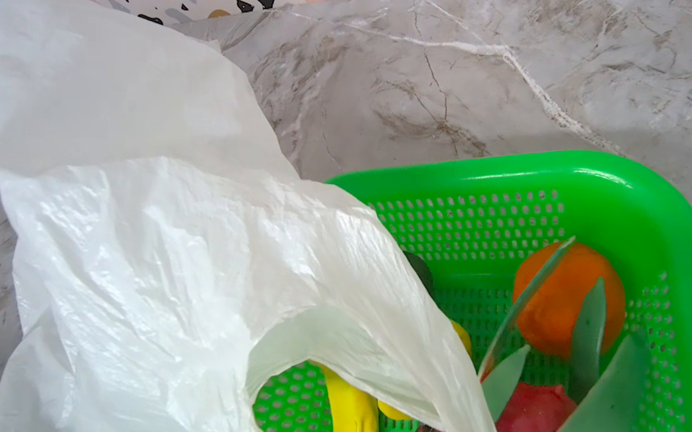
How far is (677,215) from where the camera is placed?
174 millimetres

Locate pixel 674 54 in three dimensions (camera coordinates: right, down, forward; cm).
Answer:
(28.0, -13.1, 30.8)

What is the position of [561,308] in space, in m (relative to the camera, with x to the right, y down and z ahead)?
(0.127, 0.051, 0.216)

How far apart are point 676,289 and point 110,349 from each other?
0.814 feet

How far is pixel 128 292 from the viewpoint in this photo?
0.169 metres

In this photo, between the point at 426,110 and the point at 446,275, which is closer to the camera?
the point at 446,275

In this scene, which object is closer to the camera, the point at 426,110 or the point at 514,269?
the point at 514,269

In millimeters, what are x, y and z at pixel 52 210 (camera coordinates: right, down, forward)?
(-105, 0, 175)

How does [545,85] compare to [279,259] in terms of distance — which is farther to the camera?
[545,85]

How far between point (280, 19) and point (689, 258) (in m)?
0.566

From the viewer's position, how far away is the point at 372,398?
0.930 ft

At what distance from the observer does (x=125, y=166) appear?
0.576 ft

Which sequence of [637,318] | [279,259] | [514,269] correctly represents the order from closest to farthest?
[279,259] → [637,318] → [514,269]

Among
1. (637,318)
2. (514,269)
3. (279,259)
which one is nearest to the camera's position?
(279,259)

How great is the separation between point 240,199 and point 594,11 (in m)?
0.388

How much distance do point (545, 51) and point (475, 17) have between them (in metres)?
0.095

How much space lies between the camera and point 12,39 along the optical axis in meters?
0.214

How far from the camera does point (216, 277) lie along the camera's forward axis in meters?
0.157

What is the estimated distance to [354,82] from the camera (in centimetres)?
47.8

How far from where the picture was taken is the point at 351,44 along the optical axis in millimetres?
508

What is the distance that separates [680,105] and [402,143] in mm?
243

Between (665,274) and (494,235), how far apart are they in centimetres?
10.9

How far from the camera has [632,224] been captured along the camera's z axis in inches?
7.77
